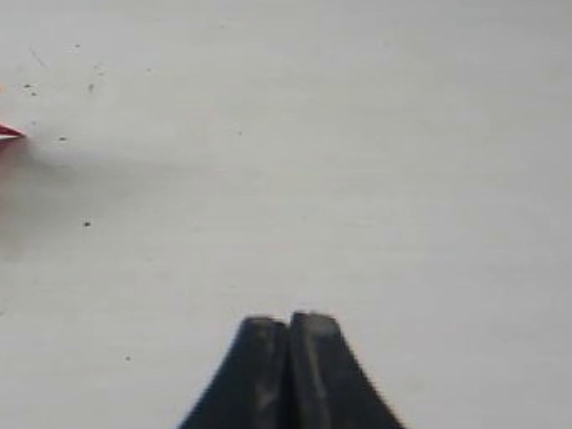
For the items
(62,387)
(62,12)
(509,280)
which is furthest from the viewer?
(62,12)

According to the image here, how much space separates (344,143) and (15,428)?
0.749 ft

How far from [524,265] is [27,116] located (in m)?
0.28

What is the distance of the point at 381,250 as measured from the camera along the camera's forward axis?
39.1 cm

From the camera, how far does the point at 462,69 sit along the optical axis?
522mm

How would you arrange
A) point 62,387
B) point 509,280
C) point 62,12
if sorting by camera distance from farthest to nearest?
point 62,12 → point 509,280 → point 62,387

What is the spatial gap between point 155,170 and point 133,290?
89 millimetres

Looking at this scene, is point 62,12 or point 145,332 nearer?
point 145,332

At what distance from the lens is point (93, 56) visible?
528 mm

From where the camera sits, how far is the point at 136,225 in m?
0.40

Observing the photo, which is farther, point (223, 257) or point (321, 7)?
point (321, 7)

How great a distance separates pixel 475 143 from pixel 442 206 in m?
0.06

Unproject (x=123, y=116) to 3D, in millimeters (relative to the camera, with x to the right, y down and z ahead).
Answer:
(-94, -57, 476)

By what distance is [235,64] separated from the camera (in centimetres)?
52.3

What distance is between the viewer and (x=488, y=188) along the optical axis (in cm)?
42.9

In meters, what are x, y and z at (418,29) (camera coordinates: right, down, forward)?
(0.092, -0.129, 0.566)

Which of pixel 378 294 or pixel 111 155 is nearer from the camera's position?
pixel 378 294

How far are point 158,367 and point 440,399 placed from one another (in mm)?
112

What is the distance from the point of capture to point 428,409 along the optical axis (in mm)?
323

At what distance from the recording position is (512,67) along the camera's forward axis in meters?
0.53

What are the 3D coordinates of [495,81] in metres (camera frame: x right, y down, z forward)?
(0.131, -0.083, 0.512)

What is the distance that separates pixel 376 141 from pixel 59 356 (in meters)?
0.21

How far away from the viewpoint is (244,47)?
54.1 centimetres
